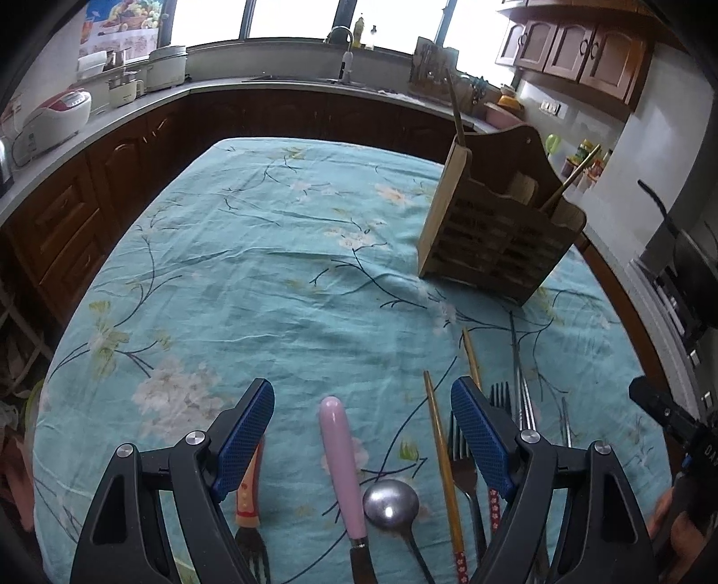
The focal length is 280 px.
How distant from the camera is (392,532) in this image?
0.433 feet

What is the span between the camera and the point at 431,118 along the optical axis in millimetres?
1070

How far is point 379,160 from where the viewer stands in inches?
18.63

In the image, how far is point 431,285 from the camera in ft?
0.902

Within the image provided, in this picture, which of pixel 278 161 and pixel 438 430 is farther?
pixel 278 161

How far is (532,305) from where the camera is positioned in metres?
0.303

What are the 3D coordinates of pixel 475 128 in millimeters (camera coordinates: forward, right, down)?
(1045, 539, -861)

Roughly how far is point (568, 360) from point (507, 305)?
4.13 inches

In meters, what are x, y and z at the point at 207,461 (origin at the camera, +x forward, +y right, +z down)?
(0.064, -0.047, 0.046)

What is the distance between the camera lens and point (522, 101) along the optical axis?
1.325 meters

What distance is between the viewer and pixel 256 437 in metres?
0.091

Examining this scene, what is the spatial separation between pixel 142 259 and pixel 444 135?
137.1 centimetres

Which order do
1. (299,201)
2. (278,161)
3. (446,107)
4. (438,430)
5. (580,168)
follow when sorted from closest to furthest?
(438,430)
(580,168)
(299,201)
(278,161)
(446,107)

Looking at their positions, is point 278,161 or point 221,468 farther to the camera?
point 278,161

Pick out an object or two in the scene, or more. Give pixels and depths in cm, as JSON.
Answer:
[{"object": "steel fork", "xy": [465, 467], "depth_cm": 16.8}, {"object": "red-and-yellow handle", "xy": [249, 490], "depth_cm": 12.7}, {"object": "pink-handled knife", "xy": [341, 467], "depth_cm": 15.2}, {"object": "wooden chopstick", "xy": [442, 454], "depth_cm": 17.2}, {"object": "wooden utensil holder", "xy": [498, 225], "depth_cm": 22.8}, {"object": "teal floral tablecloth", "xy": [269, 270], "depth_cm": 24.5}]

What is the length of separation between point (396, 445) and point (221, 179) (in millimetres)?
400

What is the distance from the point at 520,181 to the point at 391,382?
228 mm

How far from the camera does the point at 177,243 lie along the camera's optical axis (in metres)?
0.243
